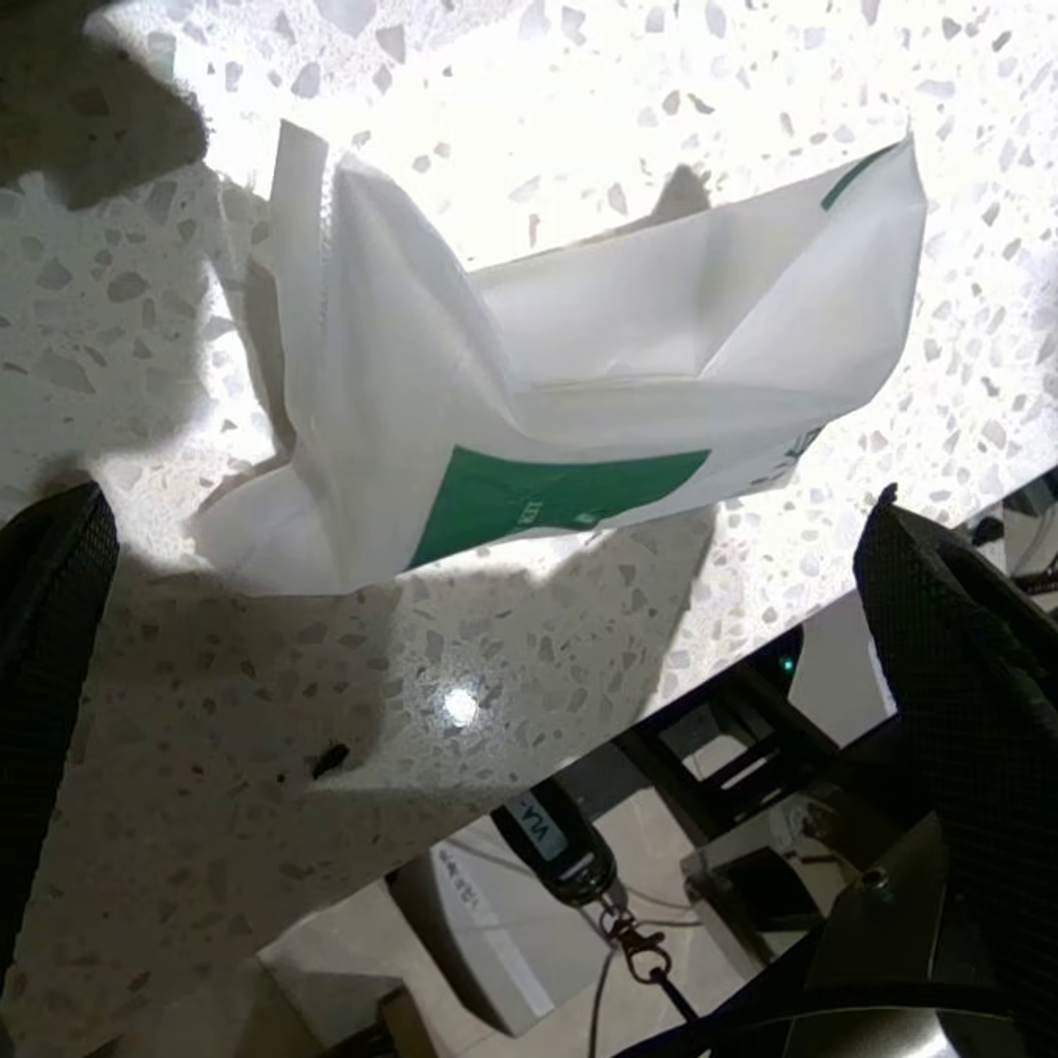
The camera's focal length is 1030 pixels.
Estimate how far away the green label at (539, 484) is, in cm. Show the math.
True span ≈ 2.9 cm
Endpoints: (431, 507), (706, 450)
Apparent span = sqrt((706 - 431)^2 + (507 - 450)^2) = 281 px
Distance = focal length * true span / apparent span = 1030 * 2.9 / 281 = 10.6 cm
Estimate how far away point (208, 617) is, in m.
0.140
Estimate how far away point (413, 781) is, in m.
0.159
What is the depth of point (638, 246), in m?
0.136
